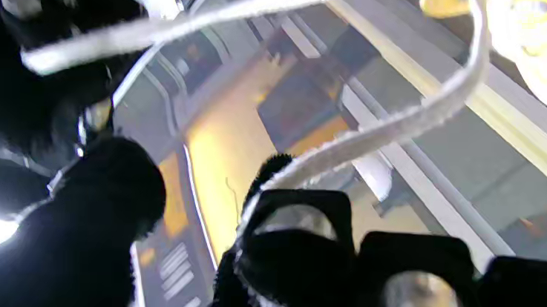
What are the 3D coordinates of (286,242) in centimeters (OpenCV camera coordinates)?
(0.2, 1.5, 6.8)

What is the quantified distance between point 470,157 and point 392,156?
102 millimetres

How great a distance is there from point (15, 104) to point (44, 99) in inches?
0.42

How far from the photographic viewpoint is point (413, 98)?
21.62 inches

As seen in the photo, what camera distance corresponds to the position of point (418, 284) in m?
0.060

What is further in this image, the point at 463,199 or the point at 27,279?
the point at 463,199

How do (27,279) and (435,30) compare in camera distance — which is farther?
(435,30)

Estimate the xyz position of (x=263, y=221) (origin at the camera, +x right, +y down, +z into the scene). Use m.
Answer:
(-0.002, 0.012, 0.073)

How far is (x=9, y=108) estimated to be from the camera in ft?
0.589

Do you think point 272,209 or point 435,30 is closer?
point 272,209

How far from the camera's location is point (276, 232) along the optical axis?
0.228 ft

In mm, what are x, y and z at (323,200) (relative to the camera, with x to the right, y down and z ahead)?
(10, 9, 76)

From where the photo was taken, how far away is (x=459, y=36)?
1.757 ft

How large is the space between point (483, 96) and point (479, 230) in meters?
0.166

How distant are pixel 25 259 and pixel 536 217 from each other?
0.463 meters

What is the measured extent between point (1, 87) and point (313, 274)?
17.2 centimetres

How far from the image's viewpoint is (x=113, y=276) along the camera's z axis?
0.216 feet

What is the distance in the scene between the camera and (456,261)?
0.065m

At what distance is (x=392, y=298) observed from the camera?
5.9 centimetres

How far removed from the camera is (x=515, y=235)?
407 millimetres

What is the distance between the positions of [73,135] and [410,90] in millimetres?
474
